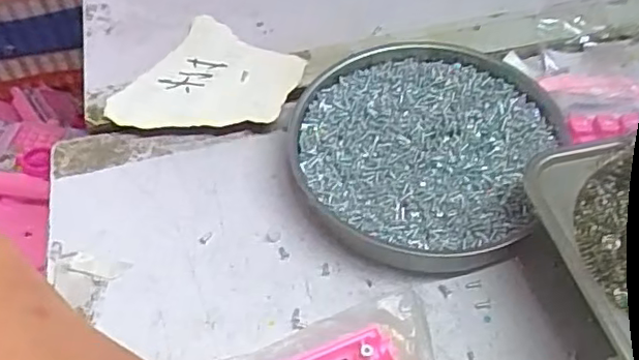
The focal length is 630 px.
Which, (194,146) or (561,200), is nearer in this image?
(561,200)

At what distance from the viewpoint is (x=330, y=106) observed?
0.337 metres

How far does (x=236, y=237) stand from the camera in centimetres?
30.9

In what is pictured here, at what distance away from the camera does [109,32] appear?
399 millimetres

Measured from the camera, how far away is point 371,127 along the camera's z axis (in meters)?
0.337

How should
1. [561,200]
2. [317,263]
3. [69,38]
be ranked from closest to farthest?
[561,200] < [317,263] < [69,38]

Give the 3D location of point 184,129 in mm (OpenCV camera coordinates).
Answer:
(-74, -28, 346)

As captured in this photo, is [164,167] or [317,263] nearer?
[317,263]

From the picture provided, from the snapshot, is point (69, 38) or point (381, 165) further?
point (69, 38)

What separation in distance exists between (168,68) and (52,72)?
0.996 metres

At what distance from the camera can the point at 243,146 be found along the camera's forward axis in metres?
0.347

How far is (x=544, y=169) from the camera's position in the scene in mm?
277

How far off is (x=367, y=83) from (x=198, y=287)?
0.145m

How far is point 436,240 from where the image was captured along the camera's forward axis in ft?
0.974

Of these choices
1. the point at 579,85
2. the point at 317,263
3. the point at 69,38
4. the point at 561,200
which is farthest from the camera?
the point at 69,38

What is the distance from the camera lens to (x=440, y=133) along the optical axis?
0.334 metres

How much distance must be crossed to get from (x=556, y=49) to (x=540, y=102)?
0.069 metres

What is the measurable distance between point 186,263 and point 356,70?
5.58 inches

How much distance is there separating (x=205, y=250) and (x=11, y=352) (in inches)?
5.98

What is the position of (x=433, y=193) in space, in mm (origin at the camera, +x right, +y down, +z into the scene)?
(56, 7, 311)

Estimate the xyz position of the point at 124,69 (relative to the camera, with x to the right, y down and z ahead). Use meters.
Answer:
(-0.116, -0.065, 0.373)

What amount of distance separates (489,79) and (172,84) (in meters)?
0.180

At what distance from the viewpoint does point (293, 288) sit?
0.292 meters
